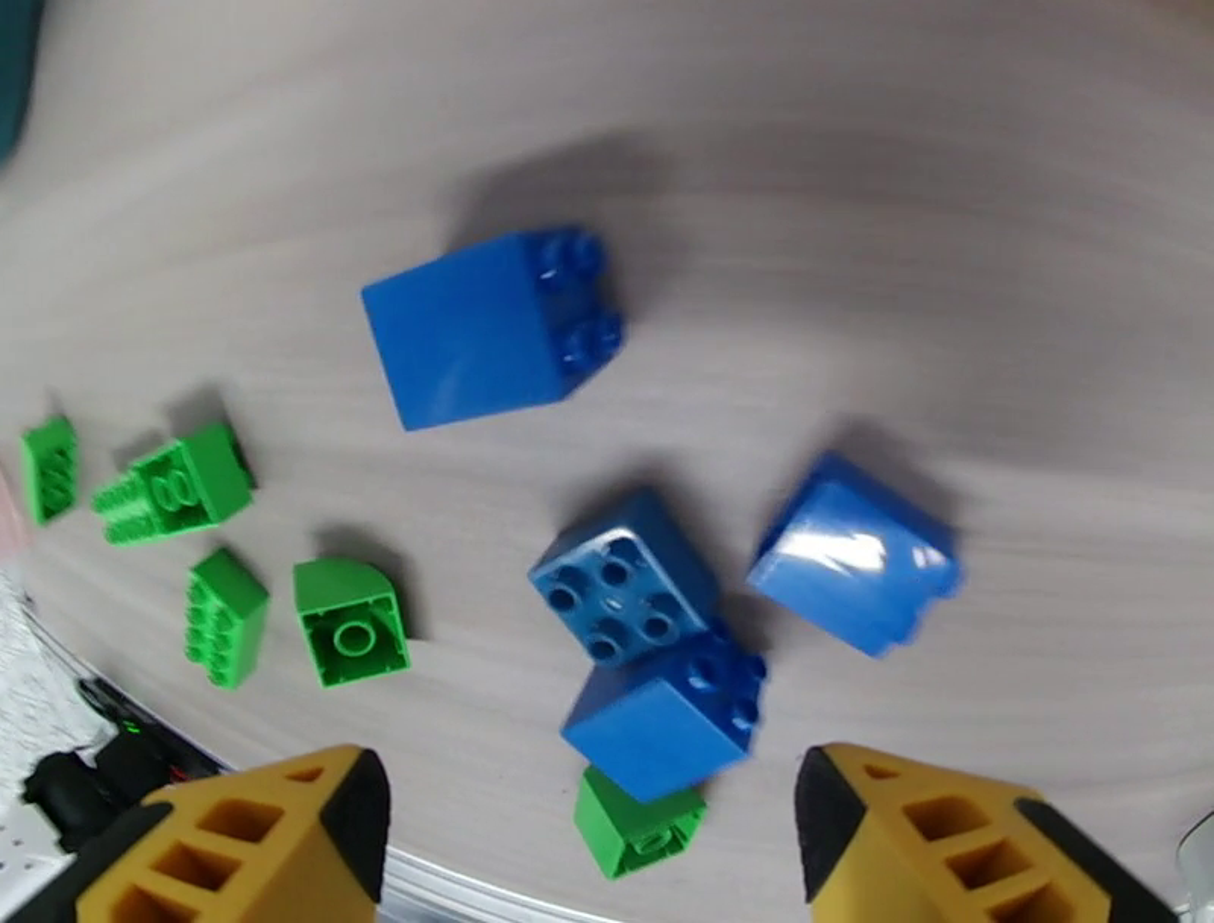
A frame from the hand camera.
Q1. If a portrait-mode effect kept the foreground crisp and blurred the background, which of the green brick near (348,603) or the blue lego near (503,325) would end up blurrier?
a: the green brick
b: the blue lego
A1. a: the green brick

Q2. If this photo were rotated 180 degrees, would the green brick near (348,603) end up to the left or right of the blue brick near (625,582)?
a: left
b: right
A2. b: right

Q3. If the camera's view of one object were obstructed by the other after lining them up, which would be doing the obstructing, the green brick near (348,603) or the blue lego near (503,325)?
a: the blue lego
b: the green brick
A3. a: the blue lego

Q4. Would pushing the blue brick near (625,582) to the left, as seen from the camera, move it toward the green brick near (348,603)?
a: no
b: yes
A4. b: yes

